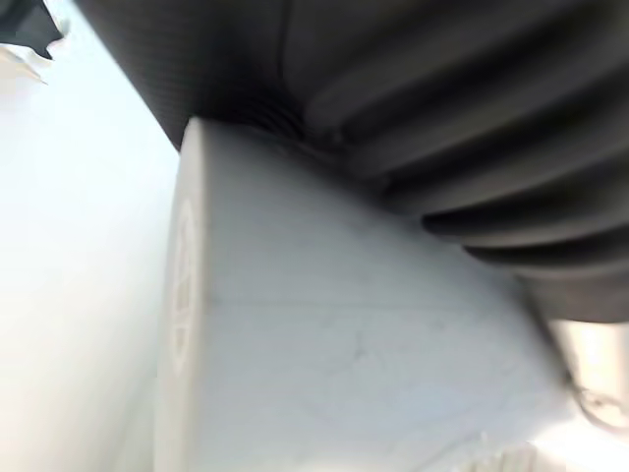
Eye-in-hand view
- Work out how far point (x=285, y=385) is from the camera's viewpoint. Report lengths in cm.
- Approx. 5.3 cm
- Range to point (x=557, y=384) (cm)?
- Approx. 7.7 cm
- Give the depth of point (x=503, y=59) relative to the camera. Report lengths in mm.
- Approx. 41 mm
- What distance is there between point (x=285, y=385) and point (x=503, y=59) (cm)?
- Approx. 6.1 cm
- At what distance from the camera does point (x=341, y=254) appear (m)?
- Approx. 0.063 m
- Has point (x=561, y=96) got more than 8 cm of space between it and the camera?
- No
